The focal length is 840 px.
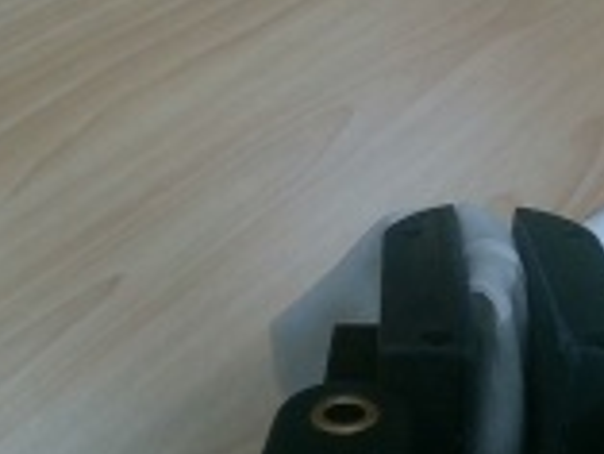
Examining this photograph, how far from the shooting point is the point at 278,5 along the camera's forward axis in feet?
1.051

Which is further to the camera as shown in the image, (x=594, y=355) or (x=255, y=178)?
(x=255, y=178)

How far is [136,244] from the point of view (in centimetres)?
27.3

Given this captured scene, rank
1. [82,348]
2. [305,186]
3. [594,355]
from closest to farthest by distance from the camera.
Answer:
[594,355] → [82,348] → [305,186]

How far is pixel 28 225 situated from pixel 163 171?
0.148 feet

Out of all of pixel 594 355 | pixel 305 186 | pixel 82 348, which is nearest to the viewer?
pixel 594 355

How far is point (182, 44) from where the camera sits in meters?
0.312

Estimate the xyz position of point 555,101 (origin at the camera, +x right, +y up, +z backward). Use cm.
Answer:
(9.4, 4.6, -29.9)

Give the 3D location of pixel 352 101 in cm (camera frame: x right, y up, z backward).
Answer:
(1.9, 4.5, -29.9)

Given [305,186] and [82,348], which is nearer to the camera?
[82,348]

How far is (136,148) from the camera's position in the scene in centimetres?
29.0

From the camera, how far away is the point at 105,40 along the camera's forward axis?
312 mm

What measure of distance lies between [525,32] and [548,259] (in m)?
0.249

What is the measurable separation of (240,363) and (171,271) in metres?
0.038

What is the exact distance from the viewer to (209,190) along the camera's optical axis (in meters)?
0.283

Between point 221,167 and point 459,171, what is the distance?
0.267 ft

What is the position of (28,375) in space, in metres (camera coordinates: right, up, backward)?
(-0.078, -0.043, -0.255)

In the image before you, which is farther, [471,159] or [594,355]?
[471,159]

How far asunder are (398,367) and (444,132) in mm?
227

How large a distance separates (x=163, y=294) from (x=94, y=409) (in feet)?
0.129

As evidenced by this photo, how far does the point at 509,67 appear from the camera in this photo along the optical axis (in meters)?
0.306

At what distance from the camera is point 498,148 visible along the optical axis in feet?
0.949

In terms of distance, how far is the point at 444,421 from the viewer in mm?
74
